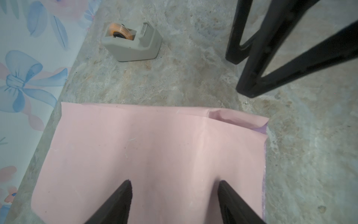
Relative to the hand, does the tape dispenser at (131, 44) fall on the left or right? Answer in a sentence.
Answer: The lateral correction needed for the tape dispenser at (131, 44) is to the left.
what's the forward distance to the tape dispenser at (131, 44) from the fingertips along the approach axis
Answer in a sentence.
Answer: To be level with the tape dispenser at (131, 44), the gripper must still advance 218 mm.
